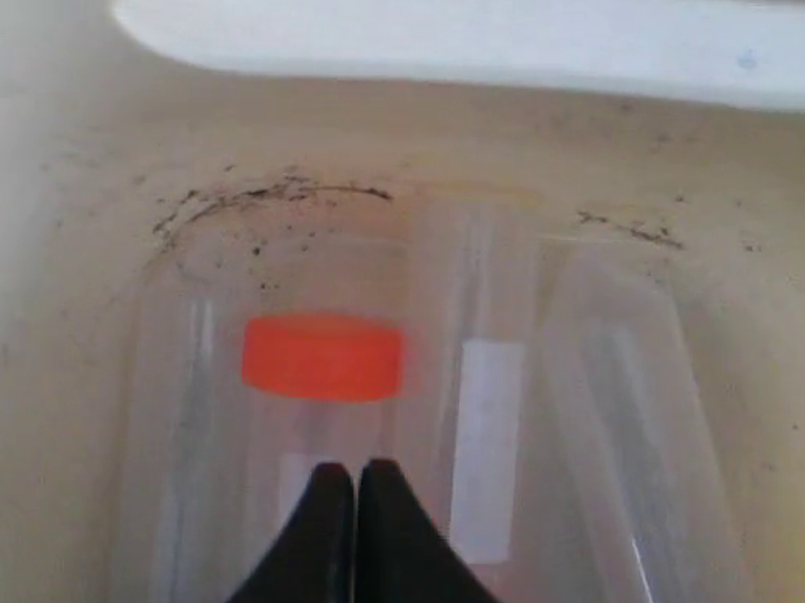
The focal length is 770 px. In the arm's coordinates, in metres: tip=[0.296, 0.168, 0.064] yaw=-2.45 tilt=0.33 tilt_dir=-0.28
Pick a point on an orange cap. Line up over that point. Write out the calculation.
Orange cap: pixel (326, 357)
Spot straight below the gripper: (402, 432)
Error right in the picture ≈ -0.013 m
Error up in the picture ≈ 0.020 m
Picture right, in the arm's axes = (cos(yaw), sin(yaw)) = (cos(-2.45), sin(-2.45)) = (-0.770, -0.638)
Picture up, in the arm's axes = (-sin(yaw), cos(yaw)) = (0.638, -0.770)
Move = error right · picture right + error up · picture up = -0.013 · (-0.770, -0.638) + 0.020 · (0.638, -0.770) = (0.023, -0.007) m
Target = tip + move = (0.296, 0.168) + (0.023, -0.007) = (0.319, 0.161) m
Length of the move = √(0.023² + (-0.007)²) = 0.024 m
Lined up to begin with (within 0.02 m)? 0.024 ≥ 0.02, so no
